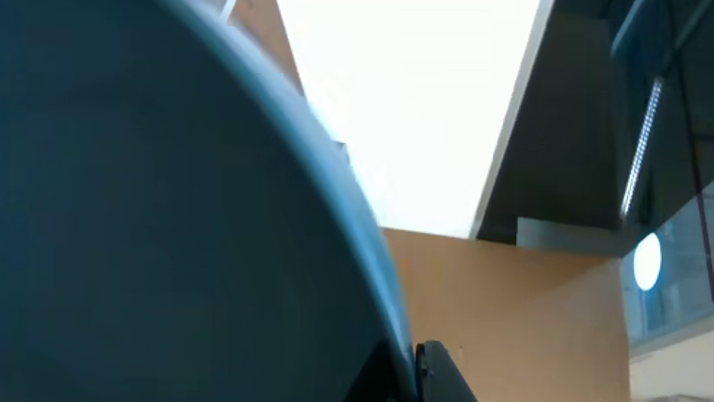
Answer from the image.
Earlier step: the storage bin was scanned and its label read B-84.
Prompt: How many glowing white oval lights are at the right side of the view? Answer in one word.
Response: One

Prompt: Please compare point x=621, y=32 and the blue dish at pixel x=125, y=238 and say which is nearer to the camera. Reply in plain English.
Response: Should be the blue dish at pixel x=125, y=238.

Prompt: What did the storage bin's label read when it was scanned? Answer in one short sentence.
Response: The bin's label read B-84.

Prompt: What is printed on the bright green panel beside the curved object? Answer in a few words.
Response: No green panel; it's brown and looks plain.

Prompt: how far away is point x=406, y=175 from the camera in this shot
Measure in mm. No need to be exact. Reply in plain English.
Response: Point x=406, y=175 sits about 1051 millimetres away.

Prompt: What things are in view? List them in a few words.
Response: Dark blue curved object, brown panel, bright white panel, oval light, black gripper tips

Prompt: What's the z-distance of point x=112, y=357 from the camera in mm? No need to be exact. Reply in plain English.
Response: Somewhere near 162 millimetres.

